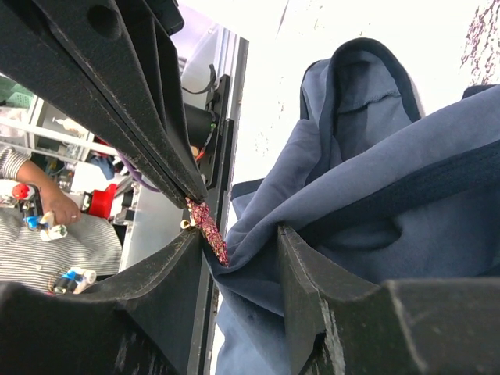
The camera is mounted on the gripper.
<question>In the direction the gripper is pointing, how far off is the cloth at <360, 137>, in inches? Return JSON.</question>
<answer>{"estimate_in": 4.3}</answer>
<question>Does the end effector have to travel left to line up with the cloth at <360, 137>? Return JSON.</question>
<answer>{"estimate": false}</answer>
